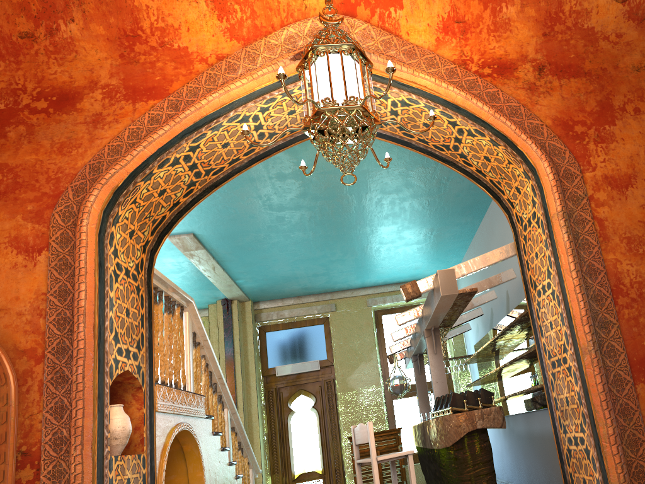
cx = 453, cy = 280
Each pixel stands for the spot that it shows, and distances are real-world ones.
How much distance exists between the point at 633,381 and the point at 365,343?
27.2 feet

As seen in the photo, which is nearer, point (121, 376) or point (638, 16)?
point (121, 376)

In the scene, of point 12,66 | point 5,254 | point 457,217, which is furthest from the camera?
point 457,217

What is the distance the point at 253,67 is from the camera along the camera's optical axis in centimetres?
452

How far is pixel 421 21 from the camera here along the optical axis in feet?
15.7

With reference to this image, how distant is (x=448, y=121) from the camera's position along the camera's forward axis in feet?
16.8

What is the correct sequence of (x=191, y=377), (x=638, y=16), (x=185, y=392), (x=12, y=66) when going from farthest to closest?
(x=191, y=377) → (x=185, y=392) → (x=638, y=16) → (x=12, y=66)

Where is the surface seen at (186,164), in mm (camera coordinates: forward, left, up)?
(4776, 2378, 1029)

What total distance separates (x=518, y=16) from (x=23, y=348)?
4751 mm

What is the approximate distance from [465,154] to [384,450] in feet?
23.5

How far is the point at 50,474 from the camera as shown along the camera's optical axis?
3.52 m

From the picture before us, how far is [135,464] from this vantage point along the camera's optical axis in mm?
4259

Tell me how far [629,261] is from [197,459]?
491 centimetres

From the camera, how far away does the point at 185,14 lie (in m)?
4.41

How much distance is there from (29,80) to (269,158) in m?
2.32

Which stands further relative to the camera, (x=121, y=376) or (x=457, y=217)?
(x=457, y=217)

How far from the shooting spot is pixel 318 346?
11816 mm

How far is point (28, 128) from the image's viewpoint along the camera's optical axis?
13.7 feet

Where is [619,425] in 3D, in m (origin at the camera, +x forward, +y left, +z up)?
(4.14, -1.31, -1.12)

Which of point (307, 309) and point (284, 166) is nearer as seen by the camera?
point (284, 166)

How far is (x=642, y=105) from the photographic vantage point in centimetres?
505

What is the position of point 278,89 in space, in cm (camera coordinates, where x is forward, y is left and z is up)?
(476, 157, 170)

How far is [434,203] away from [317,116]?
16.2 ft
